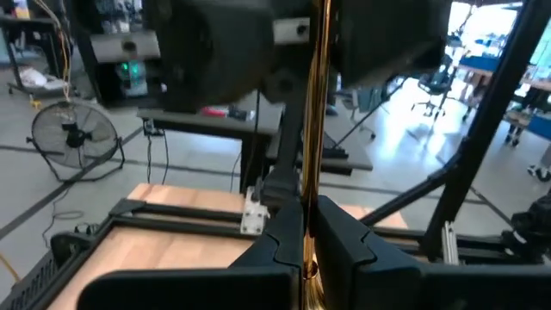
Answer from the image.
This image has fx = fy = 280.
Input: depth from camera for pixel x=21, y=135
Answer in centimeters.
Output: about 271.3 centimeters
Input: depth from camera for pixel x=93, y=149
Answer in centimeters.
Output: about 223.1 centimeters
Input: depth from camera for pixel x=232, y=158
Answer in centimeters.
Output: about 280.0 centimeters
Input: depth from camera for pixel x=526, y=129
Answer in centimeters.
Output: about 363.3 centimeters
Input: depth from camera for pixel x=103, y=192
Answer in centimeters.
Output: about 210.0 centimeters
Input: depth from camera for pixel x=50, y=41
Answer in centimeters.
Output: about 359.7 centimeters
